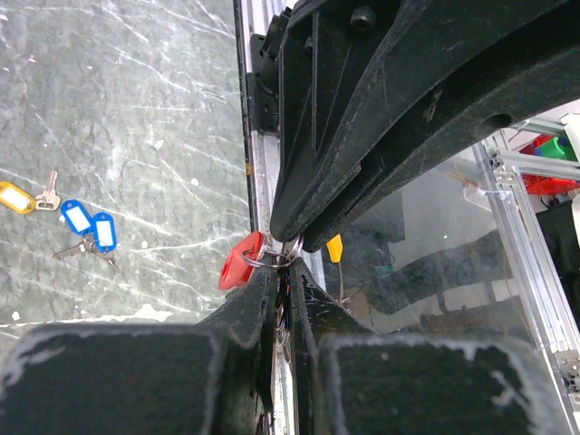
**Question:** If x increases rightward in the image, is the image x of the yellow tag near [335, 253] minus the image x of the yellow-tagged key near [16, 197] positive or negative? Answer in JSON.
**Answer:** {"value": "positive"}

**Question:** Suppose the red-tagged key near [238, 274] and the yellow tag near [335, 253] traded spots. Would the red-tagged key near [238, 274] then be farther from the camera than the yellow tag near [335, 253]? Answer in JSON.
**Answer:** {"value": "yes"}

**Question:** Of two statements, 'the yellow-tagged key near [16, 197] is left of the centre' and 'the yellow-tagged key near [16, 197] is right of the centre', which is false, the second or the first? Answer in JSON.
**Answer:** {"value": "the second"}

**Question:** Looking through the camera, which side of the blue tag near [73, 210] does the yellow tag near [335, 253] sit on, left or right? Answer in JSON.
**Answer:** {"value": "right"}

